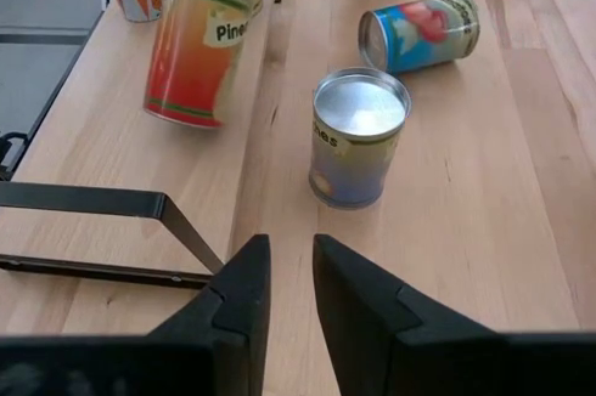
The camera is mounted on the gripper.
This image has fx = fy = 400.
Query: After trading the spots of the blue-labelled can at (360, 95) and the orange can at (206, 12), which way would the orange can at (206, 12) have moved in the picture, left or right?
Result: right
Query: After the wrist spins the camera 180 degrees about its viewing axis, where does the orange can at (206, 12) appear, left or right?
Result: right
